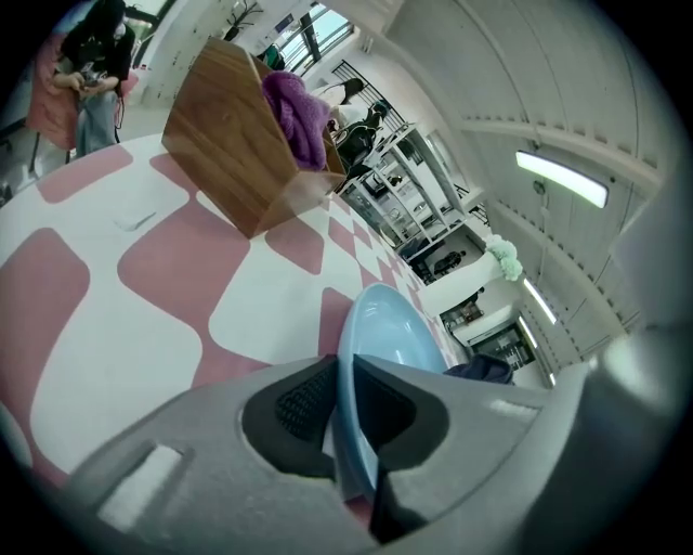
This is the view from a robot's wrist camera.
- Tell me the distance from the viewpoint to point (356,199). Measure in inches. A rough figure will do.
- Looks like 142 in.
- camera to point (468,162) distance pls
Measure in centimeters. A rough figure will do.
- Close to 244 cm.
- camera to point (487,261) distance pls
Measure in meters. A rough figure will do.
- I'd estimate 0.35 m.
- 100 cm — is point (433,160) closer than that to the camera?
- No.
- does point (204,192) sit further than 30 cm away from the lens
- No.
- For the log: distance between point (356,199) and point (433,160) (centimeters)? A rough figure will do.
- Somewhere around 189 cm.
